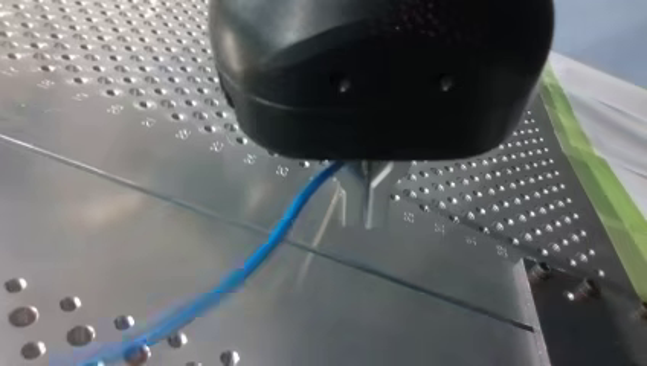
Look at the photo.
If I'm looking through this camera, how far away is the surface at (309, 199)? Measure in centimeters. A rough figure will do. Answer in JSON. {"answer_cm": 26}
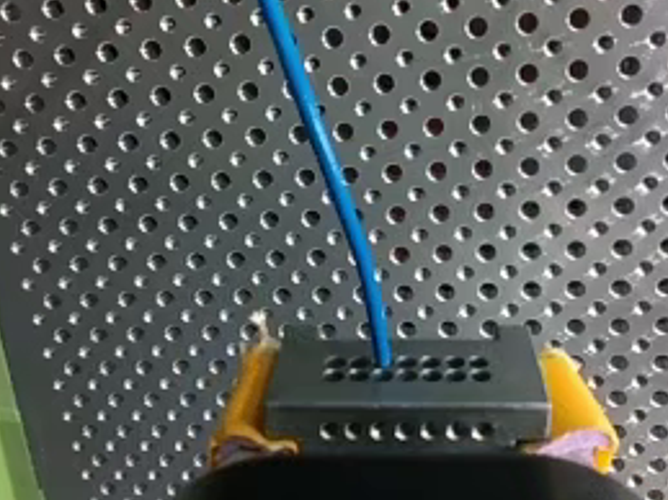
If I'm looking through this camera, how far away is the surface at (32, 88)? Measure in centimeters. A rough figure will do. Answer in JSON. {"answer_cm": 36}
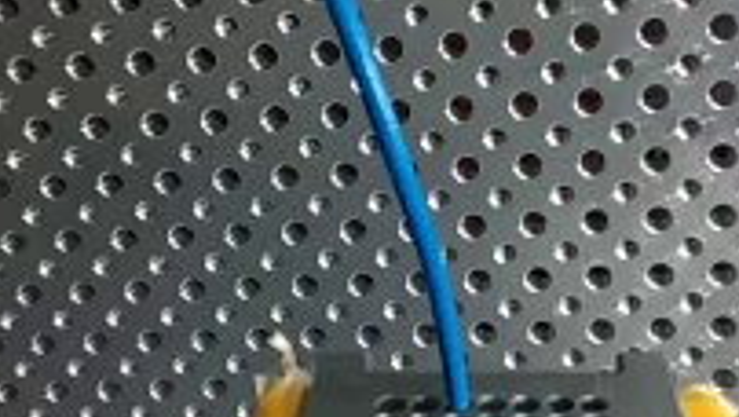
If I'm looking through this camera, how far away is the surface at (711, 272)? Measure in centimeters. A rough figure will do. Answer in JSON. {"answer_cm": 35}
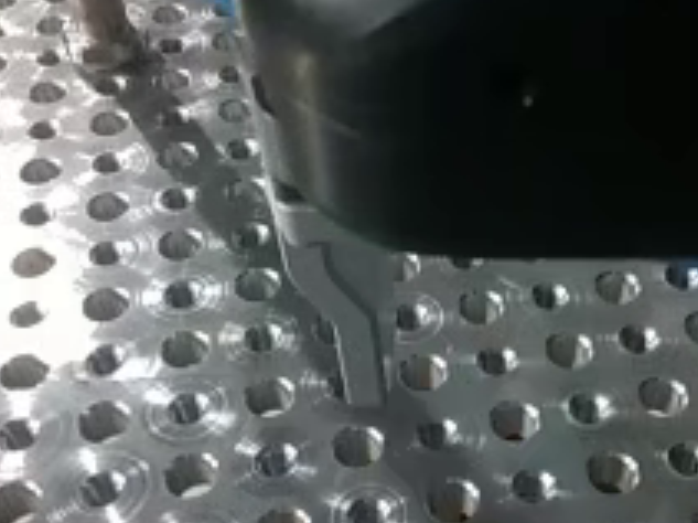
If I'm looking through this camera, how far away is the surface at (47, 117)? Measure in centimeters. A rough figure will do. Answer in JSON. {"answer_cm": 25}
